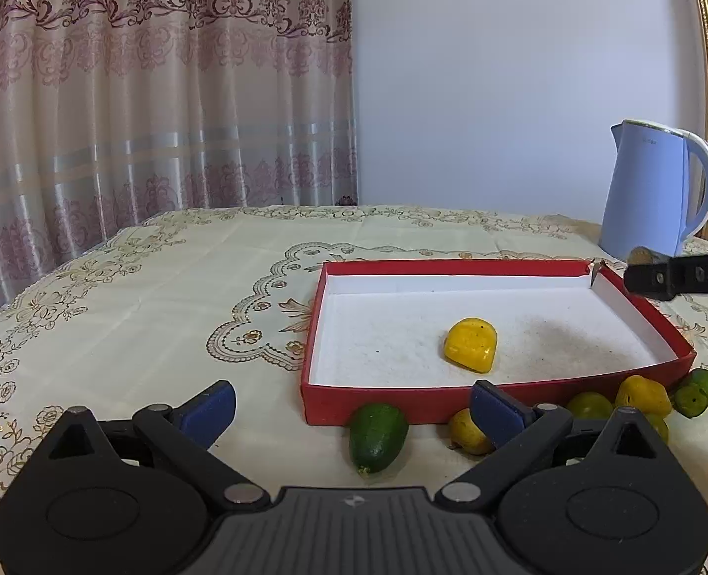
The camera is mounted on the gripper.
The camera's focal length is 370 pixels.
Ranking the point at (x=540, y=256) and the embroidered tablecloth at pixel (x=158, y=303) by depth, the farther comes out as the point at (x=540, y=256).
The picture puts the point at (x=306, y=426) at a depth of 8.6 inches.
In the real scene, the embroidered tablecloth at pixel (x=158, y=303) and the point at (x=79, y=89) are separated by 24.9 inches, point to point.
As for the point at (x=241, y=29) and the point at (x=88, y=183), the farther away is the point at (x=241, y=29).
